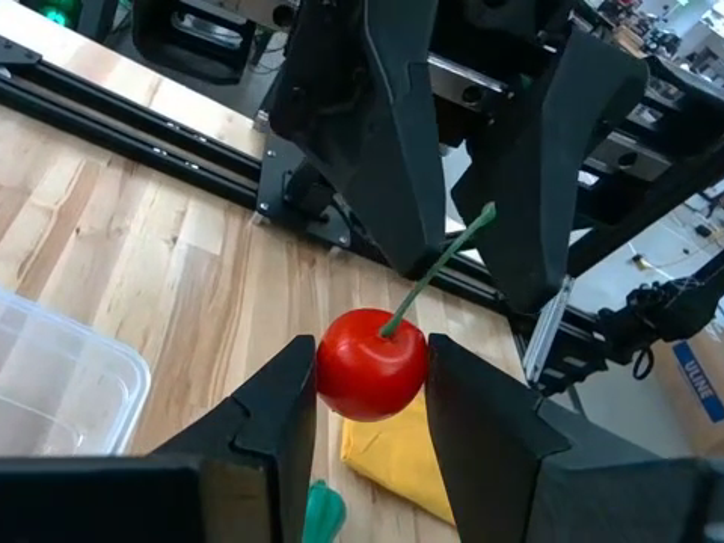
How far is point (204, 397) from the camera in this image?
399mm

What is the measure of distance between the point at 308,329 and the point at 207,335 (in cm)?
11.2

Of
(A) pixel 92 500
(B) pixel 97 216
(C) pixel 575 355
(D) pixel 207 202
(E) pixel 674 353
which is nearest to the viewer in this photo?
(A) pixel 92 500

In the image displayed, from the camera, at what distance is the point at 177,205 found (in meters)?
0.512

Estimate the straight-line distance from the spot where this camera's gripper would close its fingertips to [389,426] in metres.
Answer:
0.388

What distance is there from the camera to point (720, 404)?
9.191ft

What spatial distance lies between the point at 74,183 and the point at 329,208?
0.289 m

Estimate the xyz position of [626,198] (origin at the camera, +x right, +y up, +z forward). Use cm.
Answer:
(9.5, 2.6, 18.1)

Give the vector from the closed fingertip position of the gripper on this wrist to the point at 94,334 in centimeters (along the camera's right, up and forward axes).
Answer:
(-17.1, -1.9, 18.4)

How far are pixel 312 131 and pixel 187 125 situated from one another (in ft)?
1.626

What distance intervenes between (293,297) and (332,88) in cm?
41.0

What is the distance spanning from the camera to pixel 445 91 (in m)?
0.156

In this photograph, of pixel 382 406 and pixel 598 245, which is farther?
pixel 598 245

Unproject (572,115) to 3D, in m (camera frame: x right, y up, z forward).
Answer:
(0.057, 0.043, 0.137)

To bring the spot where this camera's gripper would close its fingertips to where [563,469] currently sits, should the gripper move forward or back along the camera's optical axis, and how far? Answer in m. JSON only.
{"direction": "back", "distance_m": 0.054}

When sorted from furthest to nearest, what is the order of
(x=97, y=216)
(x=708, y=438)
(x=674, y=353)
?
(x=674, y=353), (x=708, y=438), (x=97, y=216)

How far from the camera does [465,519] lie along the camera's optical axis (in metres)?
0.083

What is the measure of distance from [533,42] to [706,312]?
80.9 centimetres

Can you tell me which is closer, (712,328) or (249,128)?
(249,128)

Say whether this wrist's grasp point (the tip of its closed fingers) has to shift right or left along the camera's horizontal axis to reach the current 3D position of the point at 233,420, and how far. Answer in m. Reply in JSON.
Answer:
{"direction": "left", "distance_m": 0.021}

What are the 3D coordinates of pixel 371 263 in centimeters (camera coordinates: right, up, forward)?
(1.2, 1.1, 64.4)

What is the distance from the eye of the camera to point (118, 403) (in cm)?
35.5

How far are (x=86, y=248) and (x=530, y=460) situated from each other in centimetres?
44.8

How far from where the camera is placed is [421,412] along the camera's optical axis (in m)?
0.506

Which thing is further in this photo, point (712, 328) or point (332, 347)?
point (712, 328)

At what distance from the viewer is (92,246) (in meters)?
0.425

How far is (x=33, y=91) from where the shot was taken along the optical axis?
47.3 cm
